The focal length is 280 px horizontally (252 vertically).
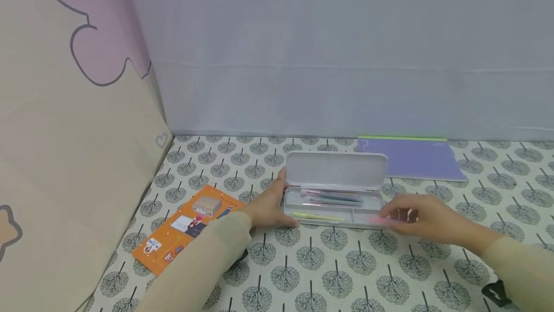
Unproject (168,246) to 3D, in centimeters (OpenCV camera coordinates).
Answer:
(-21.1, 19.5, 52.7)

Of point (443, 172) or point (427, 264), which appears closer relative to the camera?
point (427, 264)

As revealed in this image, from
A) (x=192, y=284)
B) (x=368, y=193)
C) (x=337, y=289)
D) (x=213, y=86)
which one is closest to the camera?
(x=192, y=284)

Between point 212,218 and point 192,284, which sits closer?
point 192,284

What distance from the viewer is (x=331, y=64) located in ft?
2.168

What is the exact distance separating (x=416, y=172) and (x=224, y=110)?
1.614 ft

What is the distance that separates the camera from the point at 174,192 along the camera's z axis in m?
0.643

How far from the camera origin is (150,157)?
67.1 centimetres

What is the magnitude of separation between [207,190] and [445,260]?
1.576ft

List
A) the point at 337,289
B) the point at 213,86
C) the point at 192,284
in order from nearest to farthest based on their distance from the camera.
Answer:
the point at 192,284 → the point at 337,289 → the point at 213,86

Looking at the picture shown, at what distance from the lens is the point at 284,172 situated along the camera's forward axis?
60.2 cm

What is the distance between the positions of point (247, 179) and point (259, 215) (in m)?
0.169

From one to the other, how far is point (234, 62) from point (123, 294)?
22.62 inches

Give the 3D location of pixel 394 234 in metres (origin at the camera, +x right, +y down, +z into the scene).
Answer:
(0.219, 0.163, 0.552)

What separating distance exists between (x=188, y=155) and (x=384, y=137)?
50.9cm

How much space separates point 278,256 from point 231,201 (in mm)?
163

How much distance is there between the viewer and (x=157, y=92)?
0.723m

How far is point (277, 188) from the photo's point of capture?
0.561m

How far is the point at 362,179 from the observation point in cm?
60.7

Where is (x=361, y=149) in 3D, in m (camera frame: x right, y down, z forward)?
(0.208, -0.018, 0.722)

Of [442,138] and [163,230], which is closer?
[163,230]

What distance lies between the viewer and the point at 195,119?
2.506 feet

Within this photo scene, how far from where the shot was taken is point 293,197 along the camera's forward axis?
61.1 centimetres
